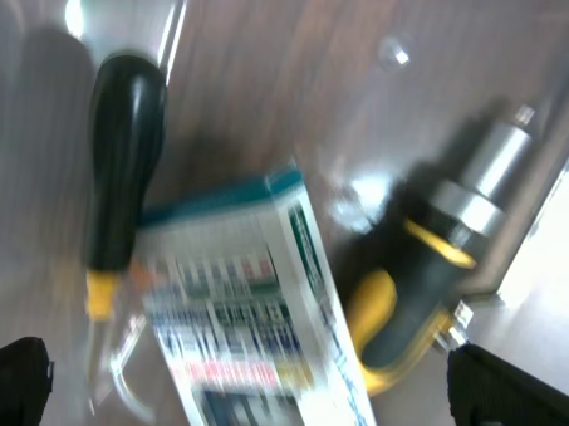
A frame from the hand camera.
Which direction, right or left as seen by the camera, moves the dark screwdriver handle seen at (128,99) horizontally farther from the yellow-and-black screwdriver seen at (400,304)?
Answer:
left
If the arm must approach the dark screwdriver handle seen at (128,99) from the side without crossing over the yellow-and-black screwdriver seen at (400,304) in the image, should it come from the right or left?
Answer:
left
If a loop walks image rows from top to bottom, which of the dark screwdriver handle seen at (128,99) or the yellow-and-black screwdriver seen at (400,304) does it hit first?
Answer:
the dark screwdriver handle
